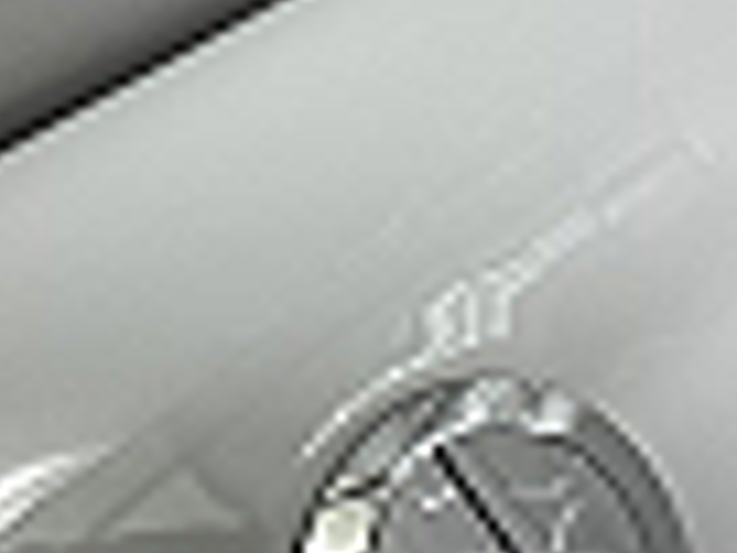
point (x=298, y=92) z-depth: 0.153 m.
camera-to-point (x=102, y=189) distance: 0.138 m.
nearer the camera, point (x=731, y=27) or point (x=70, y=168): Point (x=70, y=168).
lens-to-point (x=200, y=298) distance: 0.138 m.
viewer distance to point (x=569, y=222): 0.161 m.
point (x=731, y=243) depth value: 0.171 m.
